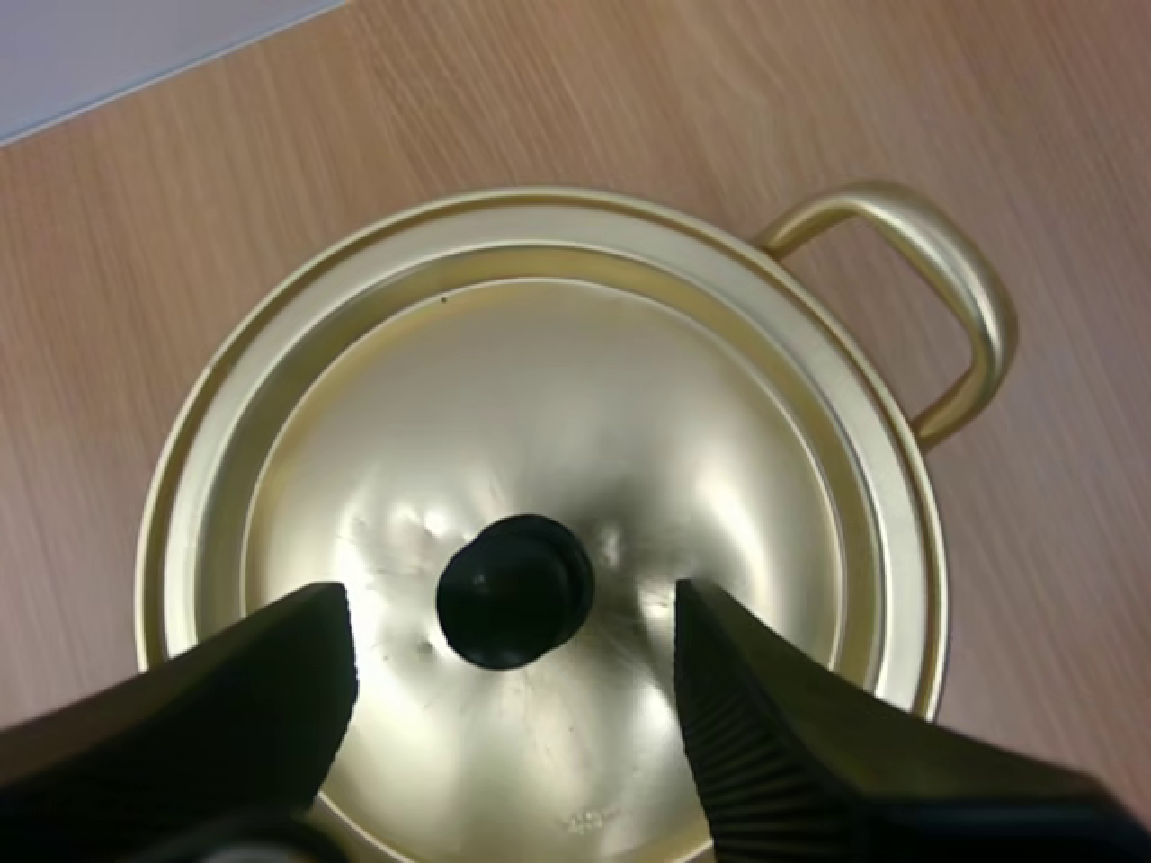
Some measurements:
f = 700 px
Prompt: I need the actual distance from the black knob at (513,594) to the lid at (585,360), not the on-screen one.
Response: 56 mm

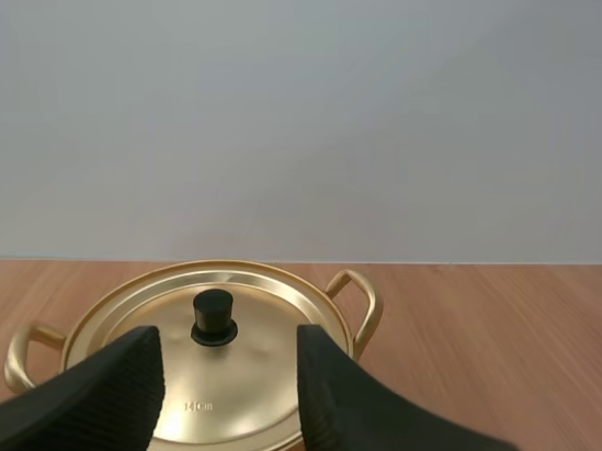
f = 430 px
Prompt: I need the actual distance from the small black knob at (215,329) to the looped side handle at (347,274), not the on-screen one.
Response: 96 mm

